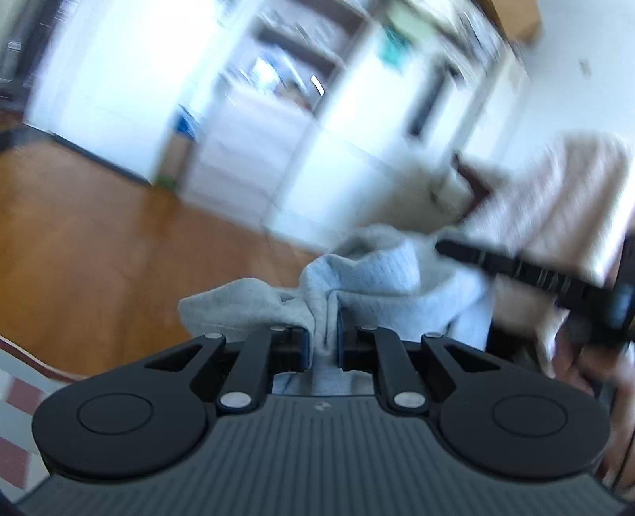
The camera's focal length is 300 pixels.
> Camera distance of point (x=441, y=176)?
1684 mm
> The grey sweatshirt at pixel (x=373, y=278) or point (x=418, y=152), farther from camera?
Point (x=418, y=152)
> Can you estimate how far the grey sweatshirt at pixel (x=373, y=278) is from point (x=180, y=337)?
588 mm
